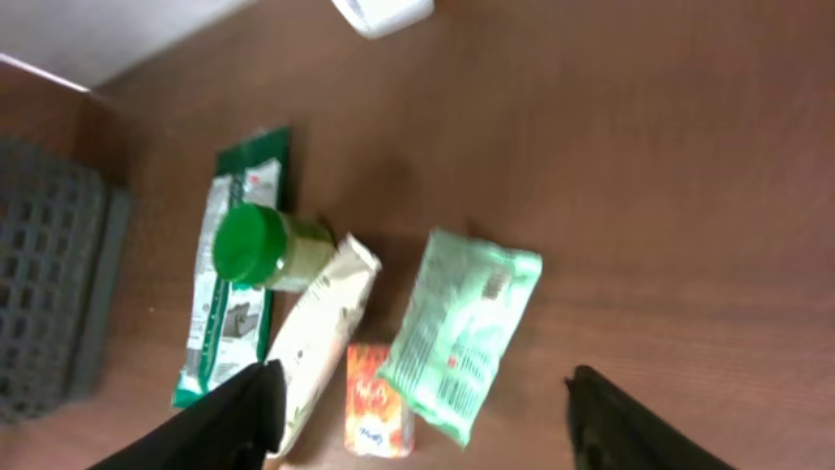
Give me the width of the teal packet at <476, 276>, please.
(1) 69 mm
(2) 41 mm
(1)
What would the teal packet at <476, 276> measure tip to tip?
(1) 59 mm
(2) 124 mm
(2)
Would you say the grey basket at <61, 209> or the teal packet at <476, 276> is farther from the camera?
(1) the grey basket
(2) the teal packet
(1)
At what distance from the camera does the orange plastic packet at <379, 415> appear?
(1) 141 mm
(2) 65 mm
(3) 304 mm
(3)
